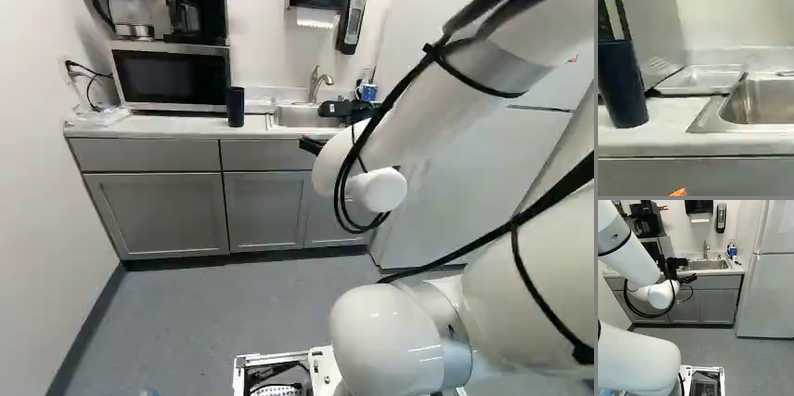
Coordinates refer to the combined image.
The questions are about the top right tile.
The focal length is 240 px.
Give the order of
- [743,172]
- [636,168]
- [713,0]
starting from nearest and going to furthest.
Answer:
[743,172] → [636,168] → [713,0]

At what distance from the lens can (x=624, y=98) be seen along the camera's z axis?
0.58 metres

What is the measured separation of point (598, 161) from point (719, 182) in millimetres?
241

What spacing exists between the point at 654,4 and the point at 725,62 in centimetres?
32.6

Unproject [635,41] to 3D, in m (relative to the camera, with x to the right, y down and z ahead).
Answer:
(-0.136, -0.130, 0.713)

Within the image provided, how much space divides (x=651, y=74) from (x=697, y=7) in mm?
398

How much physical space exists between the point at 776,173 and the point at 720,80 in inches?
18.25

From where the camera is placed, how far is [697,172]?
505 millimetres

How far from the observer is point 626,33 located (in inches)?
27.05

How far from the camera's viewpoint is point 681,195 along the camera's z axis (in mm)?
178

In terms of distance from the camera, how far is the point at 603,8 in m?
0.67

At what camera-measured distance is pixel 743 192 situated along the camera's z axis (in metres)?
0.49

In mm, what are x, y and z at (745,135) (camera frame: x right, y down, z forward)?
(94, 74, 477)

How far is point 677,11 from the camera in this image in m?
0.99

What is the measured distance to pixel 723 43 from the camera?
1040 mm

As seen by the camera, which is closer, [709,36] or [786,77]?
[786,77]

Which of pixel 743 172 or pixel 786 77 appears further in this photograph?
pixel 786 77

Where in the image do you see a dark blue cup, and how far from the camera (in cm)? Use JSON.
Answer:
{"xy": [617, 86], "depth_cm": 56.9}
